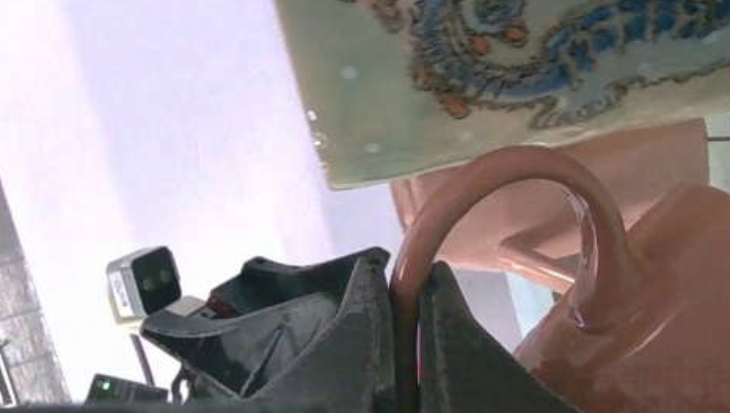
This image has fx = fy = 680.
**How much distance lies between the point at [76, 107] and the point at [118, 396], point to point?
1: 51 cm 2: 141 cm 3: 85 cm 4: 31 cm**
1: 51 cm

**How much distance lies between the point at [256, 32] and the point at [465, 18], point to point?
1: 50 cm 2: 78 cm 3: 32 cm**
2: 78 cm

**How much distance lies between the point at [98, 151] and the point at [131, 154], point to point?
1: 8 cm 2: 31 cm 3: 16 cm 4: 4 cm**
4: 4 cm

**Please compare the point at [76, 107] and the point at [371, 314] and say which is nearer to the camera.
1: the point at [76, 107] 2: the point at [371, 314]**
2: the point at [371, 314]

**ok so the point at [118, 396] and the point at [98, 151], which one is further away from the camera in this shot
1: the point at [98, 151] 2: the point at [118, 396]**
1: the point at [98, 151]

